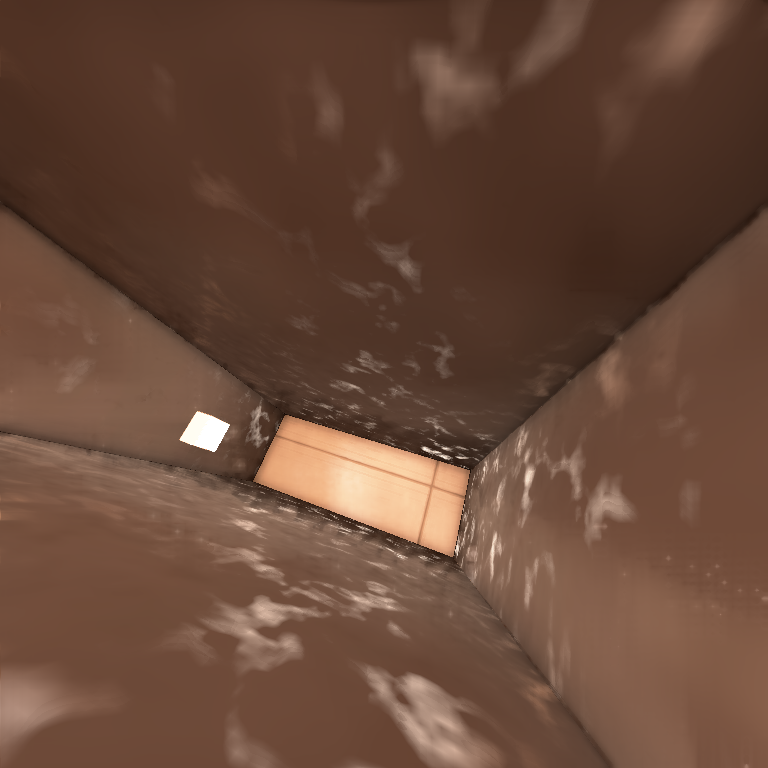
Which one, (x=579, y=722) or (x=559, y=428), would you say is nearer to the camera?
(x=579, y=722)

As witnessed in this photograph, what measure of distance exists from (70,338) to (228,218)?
376 mm

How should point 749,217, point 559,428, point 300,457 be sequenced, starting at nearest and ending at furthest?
point 749,217, point 559,428, point 300,457

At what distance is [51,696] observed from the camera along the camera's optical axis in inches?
2.98

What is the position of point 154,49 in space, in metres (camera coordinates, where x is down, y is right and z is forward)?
(-0.170, -0.117, 0.141)

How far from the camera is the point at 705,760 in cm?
9.4

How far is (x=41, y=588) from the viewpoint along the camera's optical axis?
11.4 centimetres

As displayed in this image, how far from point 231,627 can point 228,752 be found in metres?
0.063

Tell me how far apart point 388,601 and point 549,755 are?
141 millimetres

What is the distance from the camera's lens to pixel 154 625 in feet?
0.379

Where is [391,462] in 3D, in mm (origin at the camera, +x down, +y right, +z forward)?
(246, 24, 869)

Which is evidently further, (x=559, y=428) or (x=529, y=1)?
(x=559, y=428)

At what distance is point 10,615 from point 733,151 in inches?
12.60

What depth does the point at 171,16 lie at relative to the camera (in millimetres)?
128

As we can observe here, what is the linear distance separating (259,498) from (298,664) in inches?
20.68

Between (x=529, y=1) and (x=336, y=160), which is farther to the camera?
(x=336, y=160)

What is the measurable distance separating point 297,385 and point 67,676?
0.542m

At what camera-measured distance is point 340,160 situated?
0.161 meters

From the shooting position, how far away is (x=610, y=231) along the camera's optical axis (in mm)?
149

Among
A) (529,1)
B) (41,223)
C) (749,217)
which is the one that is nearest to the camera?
(529,1)

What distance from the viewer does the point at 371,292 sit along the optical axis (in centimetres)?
25.5

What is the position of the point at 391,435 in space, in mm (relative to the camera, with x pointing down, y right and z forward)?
(141, 20, 757)

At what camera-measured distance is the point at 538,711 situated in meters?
0.153
